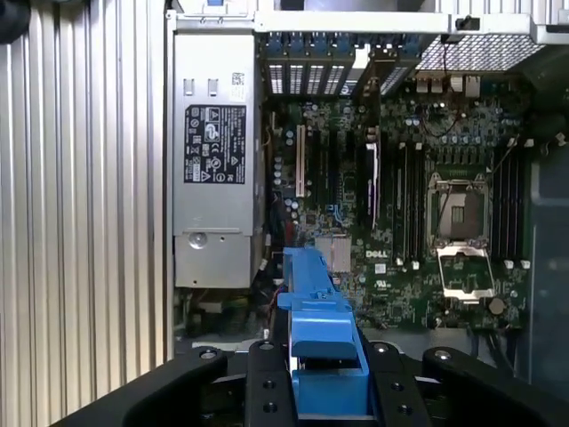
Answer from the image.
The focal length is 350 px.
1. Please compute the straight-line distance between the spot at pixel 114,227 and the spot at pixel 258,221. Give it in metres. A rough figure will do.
0.24 m
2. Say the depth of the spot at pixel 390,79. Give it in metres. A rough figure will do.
0.38 m
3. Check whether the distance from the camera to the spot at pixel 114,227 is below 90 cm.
yes
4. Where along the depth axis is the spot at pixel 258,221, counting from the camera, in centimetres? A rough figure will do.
33 cm
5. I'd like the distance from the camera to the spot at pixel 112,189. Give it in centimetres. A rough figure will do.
47 cm
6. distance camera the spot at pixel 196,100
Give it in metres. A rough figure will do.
0.29 m
